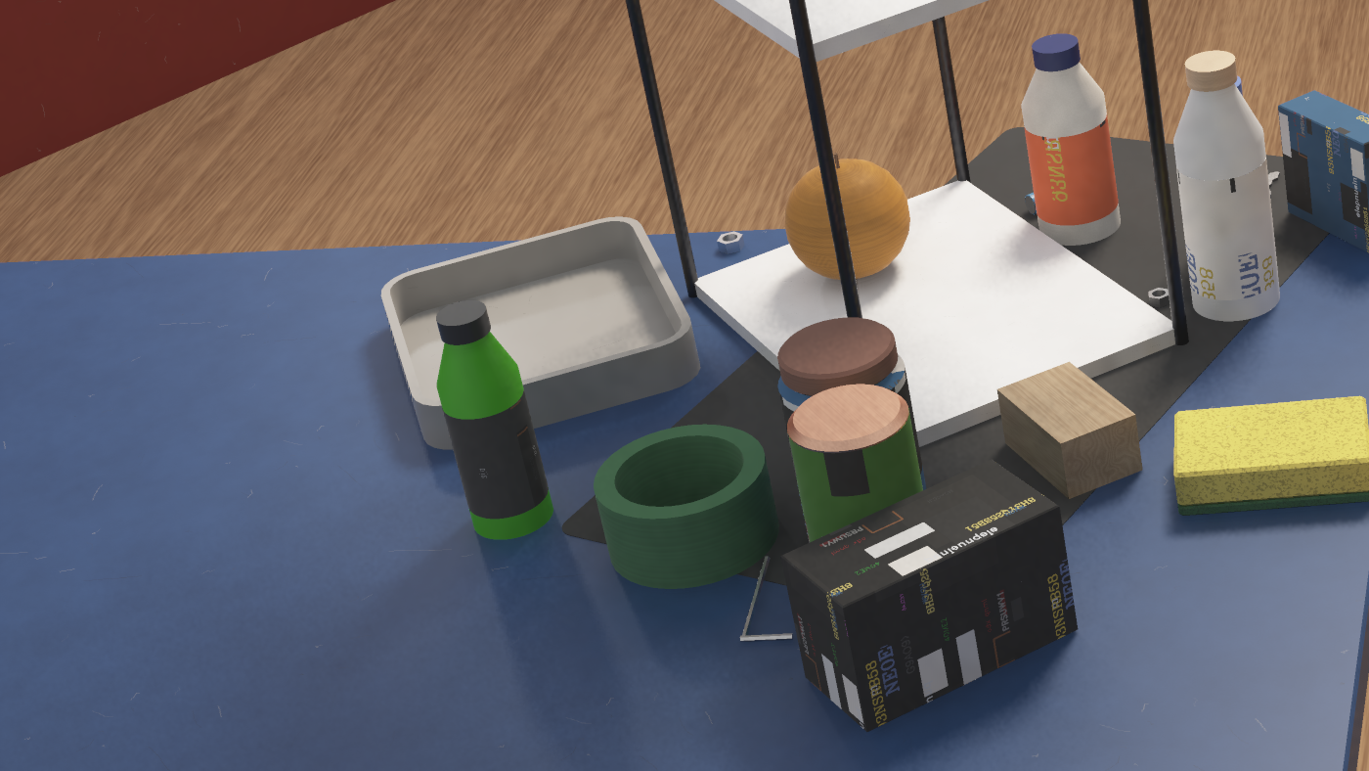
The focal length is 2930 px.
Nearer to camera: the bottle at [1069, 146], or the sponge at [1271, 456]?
The sponge.

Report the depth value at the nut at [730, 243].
2.02 metres.

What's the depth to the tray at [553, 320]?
1.98 metres.

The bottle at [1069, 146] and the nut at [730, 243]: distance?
0.25 metres.

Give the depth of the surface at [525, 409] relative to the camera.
1.73 metres.

